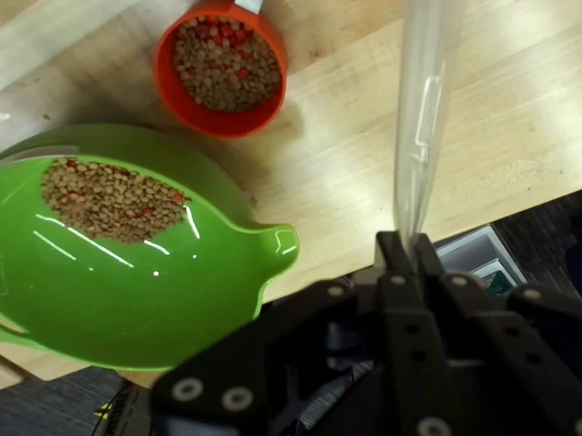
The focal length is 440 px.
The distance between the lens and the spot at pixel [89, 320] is 35 centimetres.
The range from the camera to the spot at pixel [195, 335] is 34 centimetres.
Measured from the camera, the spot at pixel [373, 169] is 33 centimetres away.
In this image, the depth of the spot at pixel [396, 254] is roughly 15 centimetres.
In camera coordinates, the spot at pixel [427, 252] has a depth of 15 centimetres.
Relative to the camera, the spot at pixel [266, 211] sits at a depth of 36 centimetres.
